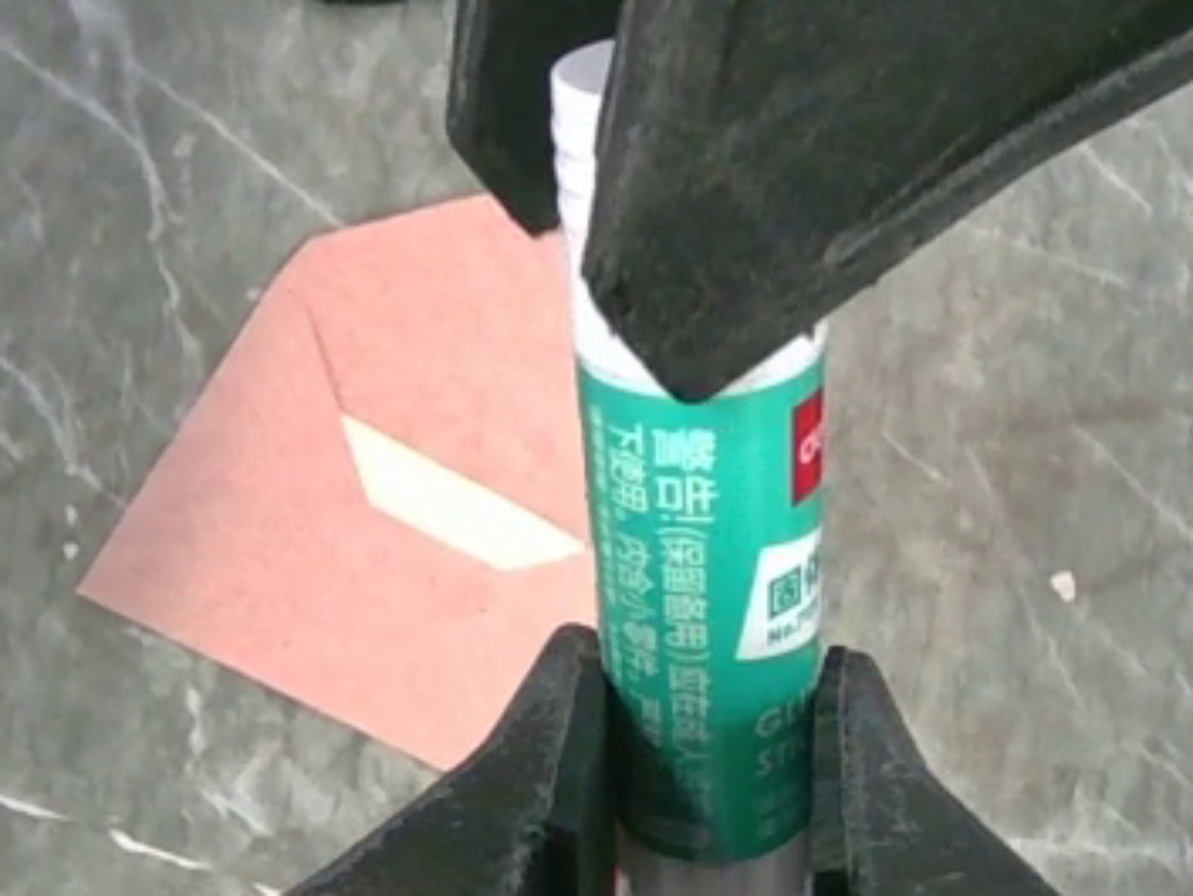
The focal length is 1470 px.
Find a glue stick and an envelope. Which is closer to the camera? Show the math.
Glue stick: pixel (697, 468), depth ≈ 10.5 cm
Envelope: pixel (349, 546), depth ≈ 43.4 cm
Depths: 10.5 < 43.4
Closer to the camera: glue stick
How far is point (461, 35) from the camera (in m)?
0.12
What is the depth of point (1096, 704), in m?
0.48
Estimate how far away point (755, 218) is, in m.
0.09
